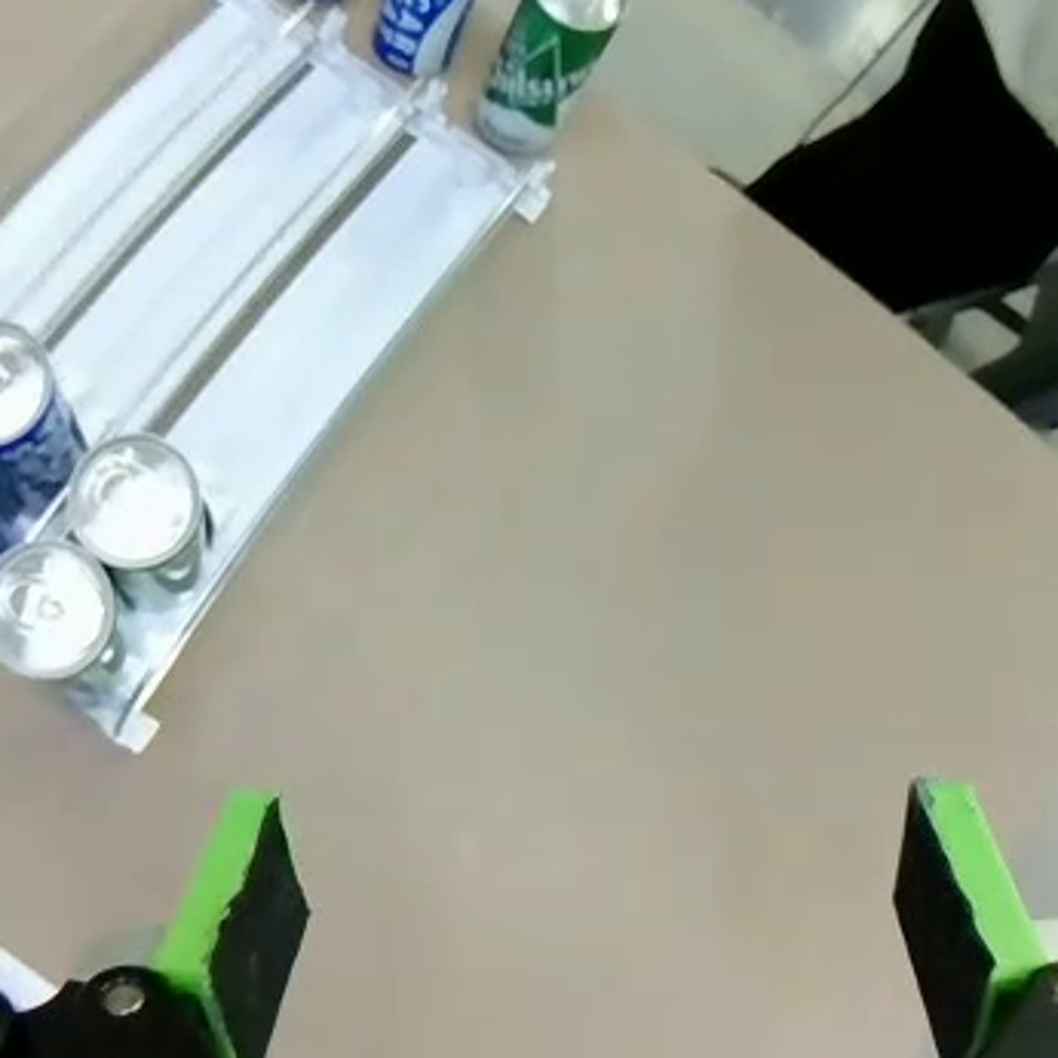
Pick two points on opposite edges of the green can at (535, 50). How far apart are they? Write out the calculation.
Physical size ≈ 4.7 cm
Edges: (507, 36), (587, 75)
Size in the image = √((587 − 507)² + (75 − 36)²) = 89 px
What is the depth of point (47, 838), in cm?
46.6
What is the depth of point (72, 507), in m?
0.380
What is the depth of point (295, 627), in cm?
53.6
